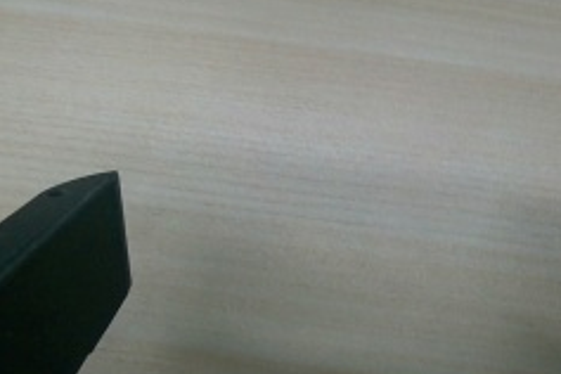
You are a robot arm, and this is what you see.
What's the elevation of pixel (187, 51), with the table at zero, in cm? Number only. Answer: 0.0
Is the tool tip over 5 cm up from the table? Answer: no
